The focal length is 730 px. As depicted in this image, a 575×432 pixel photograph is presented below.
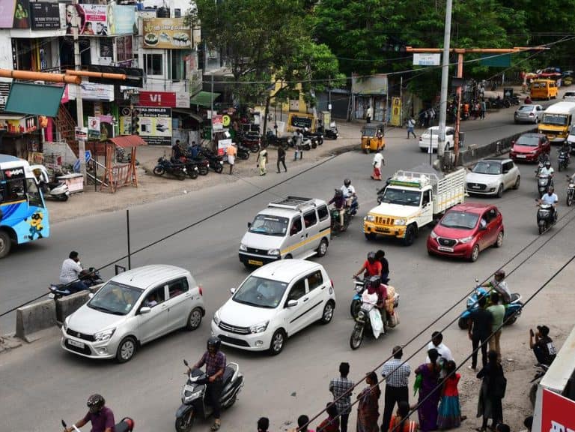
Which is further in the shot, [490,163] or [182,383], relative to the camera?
[490,163]

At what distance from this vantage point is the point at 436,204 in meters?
24.5

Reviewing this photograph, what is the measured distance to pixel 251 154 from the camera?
39.8 meters

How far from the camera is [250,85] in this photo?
128 feet

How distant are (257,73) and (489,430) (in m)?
30.8

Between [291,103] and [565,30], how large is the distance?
25311mm

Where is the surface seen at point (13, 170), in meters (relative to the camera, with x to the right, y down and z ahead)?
(-7.80, -1.29, 20.65)

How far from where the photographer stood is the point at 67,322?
46.8 feet

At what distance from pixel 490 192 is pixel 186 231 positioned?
13.0 meters

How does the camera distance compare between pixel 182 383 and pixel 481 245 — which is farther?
pixel 481 245

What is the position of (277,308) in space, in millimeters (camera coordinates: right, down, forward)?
(-205, 1867, 14814)

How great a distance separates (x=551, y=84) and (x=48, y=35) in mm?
49367

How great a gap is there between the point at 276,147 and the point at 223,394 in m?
31.0

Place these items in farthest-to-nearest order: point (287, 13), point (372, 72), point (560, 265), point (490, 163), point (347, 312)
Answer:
point (372, 72) → point (287, 13) → point (490, 163) → point (560, 265) → point (347, 312)

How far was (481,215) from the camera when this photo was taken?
2196 centimetres

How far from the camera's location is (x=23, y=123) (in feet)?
94.8

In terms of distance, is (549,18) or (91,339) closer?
(91,339)

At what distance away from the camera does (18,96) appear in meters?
13.7

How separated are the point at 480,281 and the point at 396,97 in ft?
111

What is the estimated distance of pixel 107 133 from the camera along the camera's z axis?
36994mm

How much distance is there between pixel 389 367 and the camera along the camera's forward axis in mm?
11513

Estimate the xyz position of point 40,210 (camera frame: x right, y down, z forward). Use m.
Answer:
(-7.30, -0.17, 21.42)

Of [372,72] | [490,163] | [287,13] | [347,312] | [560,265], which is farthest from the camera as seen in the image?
[372,72]
